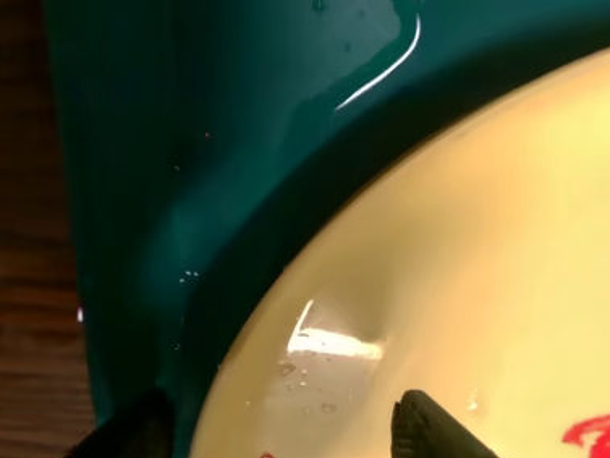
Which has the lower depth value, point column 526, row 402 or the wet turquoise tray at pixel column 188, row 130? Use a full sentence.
Between point column 526, row 402 and the wet turquoise tray at pixel column 188, row 130, the one closer to the camera is the wet turquoise tray at pixel column 188, row 130.
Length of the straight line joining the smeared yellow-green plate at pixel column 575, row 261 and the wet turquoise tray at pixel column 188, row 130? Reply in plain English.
Straight-line distance, the smeared yellow-green plate at pixel column 575, row 261 to the wet turquoise tray at pixel column 188, row 130: 8.0 cm.
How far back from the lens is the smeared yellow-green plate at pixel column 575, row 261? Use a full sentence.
The distance between the lens and the smeared yellow-green plate at pixel column 575, row 261 is 10.7 cm.
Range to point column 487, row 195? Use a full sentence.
In this image, the depth of point column 487, row 195 is roughly 9.8 cm.
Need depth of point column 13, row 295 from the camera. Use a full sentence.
Relative to the camera, point column 13, row 295 sits at a depth of 10.0 cm.
